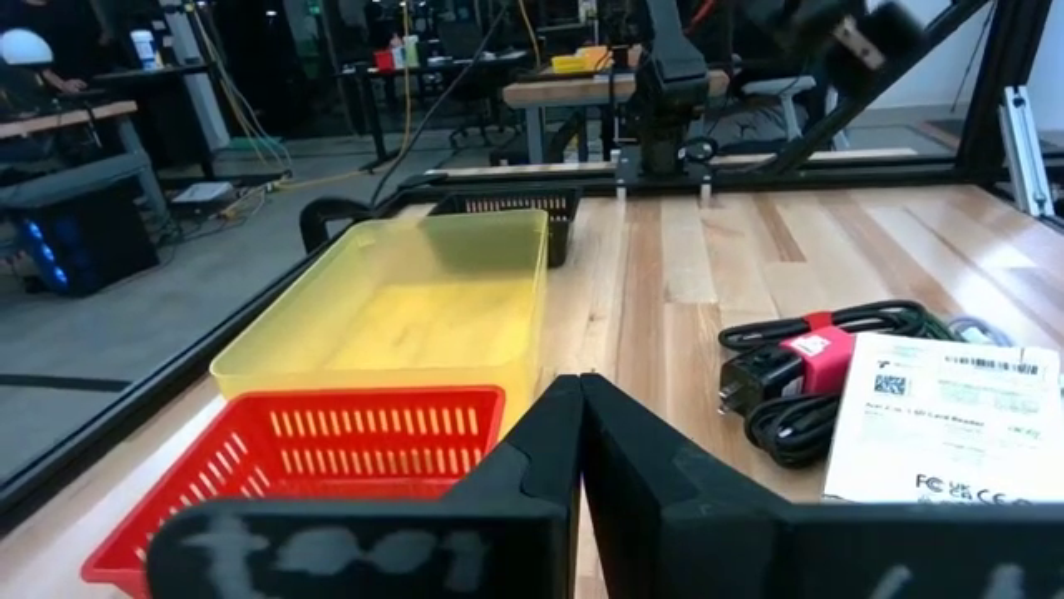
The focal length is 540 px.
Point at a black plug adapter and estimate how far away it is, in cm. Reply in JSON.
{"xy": [758, 373], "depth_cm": 30.8}
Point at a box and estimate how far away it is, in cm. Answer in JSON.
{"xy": [951, 415], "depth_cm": 24.8}
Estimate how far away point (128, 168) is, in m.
2.969
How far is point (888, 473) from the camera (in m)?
0.234
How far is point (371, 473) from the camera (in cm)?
29.7
